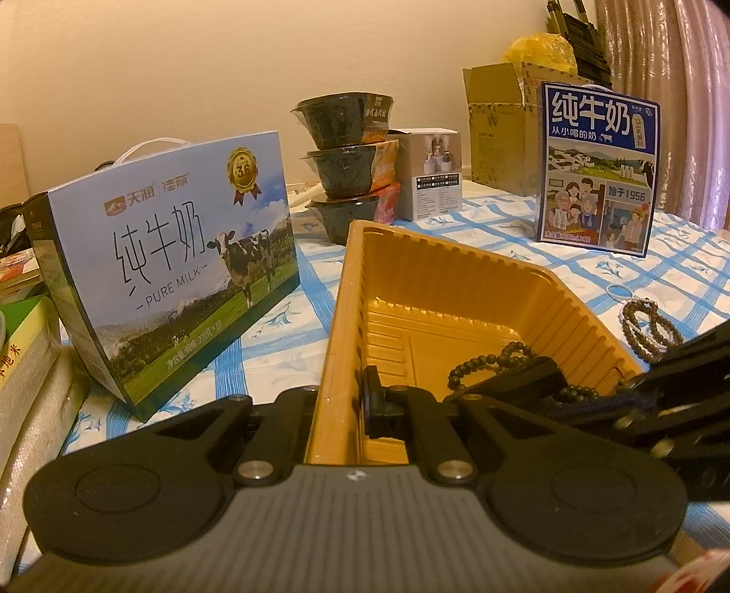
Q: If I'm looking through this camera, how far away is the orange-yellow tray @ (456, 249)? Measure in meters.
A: around 0.302 m
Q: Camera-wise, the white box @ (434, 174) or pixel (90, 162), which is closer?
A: the white box @ (434, 174)
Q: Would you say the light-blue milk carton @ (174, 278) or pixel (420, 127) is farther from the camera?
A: pixel (420, 127)
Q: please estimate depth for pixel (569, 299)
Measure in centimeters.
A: around 26.0 cm
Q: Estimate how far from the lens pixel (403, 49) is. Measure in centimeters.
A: around 105.7 cm
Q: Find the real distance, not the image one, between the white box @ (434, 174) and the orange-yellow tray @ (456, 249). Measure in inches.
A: around 16.0 in
